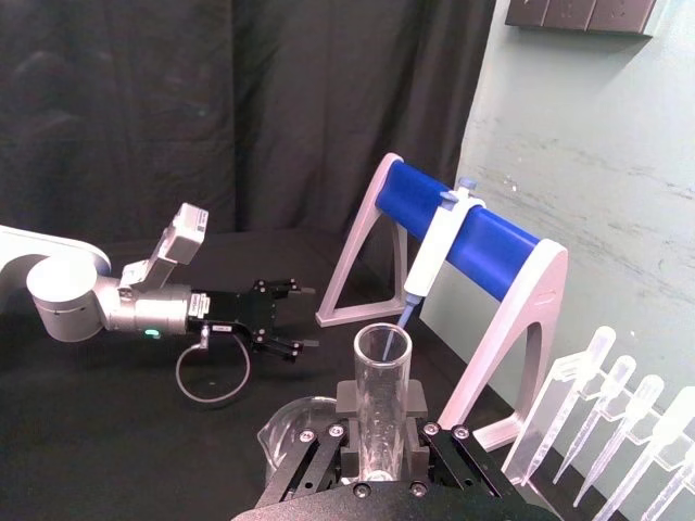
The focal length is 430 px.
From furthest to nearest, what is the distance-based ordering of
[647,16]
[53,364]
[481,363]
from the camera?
[647,16] → [53,364] → [481,363]

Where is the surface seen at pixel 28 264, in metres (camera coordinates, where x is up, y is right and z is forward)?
(-0.003, -0.329, 0.438)

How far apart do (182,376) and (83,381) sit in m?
0.114

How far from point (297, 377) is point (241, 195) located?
457 mm

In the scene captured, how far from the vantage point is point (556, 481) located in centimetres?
46.9

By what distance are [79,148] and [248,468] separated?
0.607 meters

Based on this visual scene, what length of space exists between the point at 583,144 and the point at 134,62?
0.767 meters

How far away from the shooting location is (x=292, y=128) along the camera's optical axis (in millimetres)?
858

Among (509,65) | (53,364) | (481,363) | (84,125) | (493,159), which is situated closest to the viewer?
(481,363)

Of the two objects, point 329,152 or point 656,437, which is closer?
point 656,437

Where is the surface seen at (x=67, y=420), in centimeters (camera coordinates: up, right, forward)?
(-17.5, -30.6, 46.5)

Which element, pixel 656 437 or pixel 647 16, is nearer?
pixel 656 437

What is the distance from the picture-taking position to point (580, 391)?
36.3cm

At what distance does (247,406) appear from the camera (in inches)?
20.46

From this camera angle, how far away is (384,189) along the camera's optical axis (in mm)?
593

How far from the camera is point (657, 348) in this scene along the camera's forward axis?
68.1cm

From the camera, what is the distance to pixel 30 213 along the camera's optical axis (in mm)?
745

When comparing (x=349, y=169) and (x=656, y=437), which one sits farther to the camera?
(x=349, y=169)

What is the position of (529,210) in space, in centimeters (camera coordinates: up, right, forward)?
(10.3, 36.6, 85.3)

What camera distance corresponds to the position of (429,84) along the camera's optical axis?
0.845 meters

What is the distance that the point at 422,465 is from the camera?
13.7 centimetres

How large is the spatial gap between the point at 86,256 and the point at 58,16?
423mm

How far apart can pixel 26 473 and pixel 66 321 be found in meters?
0.147
